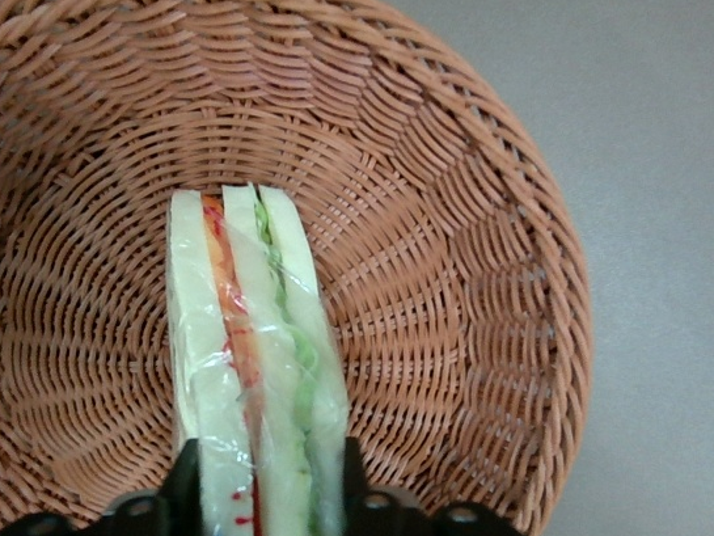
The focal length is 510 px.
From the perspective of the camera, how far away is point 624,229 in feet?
0.781

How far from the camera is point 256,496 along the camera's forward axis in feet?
0.465

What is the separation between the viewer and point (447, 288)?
0.228 metres

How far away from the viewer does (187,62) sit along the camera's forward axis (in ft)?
0.650

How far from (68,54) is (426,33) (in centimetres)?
12.9

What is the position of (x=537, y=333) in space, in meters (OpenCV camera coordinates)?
(0.070, 0.026, 0.199)

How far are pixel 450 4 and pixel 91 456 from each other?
0.263m

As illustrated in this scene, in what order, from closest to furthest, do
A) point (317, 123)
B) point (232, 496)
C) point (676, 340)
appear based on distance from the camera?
point (232, 496)
point (317, 123)
point (676, 340)

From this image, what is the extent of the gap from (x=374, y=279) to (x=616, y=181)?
11.9 cm

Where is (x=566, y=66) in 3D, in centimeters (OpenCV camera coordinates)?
(9.1, -8.8, 22.7)

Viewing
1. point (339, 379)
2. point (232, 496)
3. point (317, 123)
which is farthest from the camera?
point (317, 123)

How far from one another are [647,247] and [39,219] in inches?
10.88

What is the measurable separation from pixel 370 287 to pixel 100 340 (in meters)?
0.127

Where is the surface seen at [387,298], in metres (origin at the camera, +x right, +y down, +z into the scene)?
(0.013, 0.014, 0.230)

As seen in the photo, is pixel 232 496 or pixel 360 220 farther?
pixel 360 220

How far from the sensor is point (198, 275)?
0.169m

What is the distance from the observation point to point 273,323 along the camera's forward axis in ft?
0.539

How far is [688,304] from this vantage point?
0.244 meters

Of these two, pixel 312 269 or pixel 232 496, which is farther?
pixel 312 269

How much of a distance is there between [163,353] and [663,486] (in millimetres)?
258

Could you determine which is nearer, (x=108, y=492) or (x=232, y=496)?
(x=232, y=496)

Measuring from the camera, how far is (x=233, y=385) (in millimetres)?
151

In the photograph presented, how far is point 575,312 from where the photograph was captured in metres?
0.190
